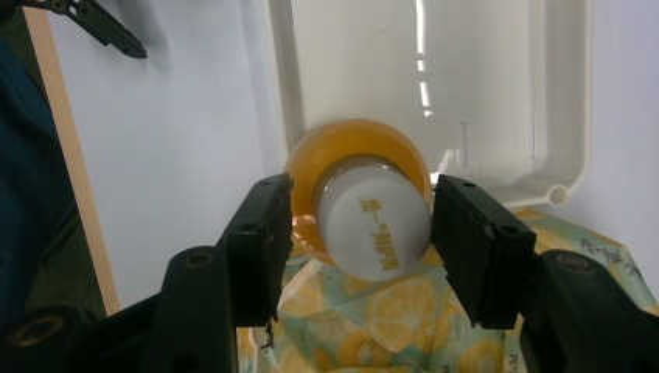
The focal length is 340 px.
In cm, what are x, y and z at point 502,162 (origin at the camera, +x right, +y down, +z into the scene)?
(13.4, -1.8, 26.0)

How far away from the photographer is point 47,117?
0.296m

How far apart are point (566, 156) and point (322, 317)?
0.216 metres

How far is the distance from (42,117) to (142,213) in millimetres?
146

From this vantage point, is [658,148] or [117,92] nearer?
[117,92]

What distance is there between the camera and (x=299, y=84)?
0.794ft

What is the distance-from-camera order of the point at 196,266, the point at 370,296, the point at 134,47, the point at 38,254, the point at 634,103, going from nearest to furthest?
the point at 196,266 → the point at 370,296 → the point at 134,47 → the point at 634,103 → the point at 38,254

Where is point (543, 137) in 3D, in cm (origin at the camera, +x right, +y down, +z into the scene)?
(16.3, -3.7, 25.5)

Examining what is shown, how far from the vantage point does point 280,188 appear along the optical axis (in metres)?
0.097

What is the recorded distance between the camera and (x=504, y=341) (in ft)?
0.856

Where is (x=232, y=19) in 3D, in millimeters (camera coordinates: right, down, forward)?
(-67, -116, 234)

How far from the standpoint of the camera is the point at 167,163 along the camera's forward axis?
0.247 m

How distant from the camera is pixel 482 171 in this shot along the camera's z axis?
26.0 centimetres

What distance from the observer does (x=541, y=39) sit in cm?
24.5

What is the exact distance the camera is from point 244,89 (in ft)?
0.795

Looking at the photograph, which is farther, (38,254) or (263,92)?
(38,254)

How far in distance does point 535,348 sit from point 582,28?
9.26 inches

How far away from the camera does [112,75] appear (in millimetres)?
234

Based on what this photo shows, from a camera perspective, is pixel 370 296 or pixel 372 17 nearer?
pixel 370 296

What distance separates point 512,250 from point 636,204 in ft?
0.976

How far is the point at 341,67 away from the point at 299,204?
0.479 ft

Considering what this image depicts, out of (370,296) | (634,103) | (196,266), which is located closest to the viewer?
(196,266)

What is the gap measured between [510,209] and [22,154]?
1.290 feet
